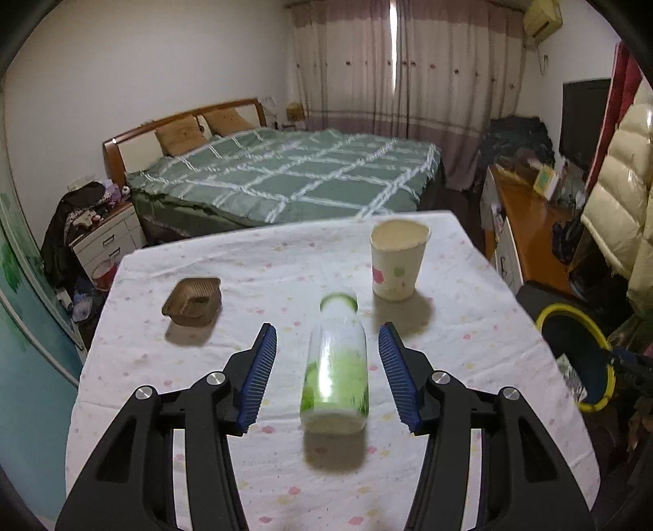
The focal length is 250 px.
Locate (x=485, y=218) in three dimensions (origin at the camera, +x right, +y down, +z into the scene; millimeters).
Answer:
(1211, -383, 1594)

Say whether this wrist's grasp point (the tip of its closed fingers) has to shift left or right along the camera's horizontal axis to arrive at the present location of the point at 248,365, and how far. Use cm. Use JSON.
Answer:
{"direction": "left", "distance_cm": 2.8}

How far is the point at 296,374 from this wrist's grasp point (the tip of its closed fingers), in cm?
12.2

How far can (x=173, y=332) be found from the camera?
0.26 metres

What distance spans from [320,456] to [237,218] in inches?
37.57

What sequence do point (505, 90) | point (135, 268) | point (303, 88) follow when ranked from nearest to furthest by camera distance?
point (135, 268) < point (505, 90) < point (303, 88)

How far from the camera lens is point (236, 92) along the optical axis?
87.06 inches

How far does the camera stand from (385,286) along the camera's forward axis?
28.4cm

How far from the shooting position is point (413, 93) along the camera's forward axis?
87.41 inches

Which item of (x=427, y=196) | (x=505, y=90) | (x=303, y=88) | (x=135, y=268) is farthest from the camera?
(x=303, y=88)

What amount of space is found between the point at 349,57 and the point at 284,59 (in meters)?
0.95

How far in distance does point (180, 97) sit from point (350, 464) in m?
2.75

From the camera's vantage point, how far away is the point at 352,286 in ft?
1.05

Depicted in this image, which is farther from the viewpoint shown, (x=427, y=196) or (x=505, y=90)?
(x=505, y=90)

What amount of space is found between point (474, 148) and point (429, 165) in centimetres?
150.7

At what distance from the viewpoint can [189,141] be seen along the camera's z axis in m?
1.77

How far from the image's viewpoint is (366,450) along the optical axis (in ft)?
0.55

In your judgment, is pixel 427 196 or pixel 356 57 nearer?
pixel 427 196

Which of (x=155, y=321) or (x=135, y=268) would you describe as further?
(x=135, y=268)

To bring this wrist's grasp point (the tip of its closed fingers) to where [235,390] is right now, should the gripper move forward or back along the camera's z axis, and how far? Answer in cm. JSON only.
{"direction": "back", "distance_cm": 5.9}

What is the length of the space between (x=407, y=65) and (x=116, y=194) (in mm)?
3133

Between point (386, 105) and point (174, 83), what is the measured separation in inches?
91.52

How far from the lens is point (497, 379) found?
0.655 ft

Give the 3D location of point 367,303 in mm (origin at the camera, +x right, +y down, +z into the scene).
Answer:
(50, 41, 297)

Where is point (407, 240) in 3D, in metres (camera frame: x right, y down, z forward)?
(0.090, -0.031, 0.264)

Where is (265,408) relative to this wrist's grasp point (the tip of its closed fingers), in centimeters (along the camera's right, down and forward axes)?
(-5.4, 9.2, 6.9)

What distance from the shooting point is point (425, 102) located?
221.8 centimetres
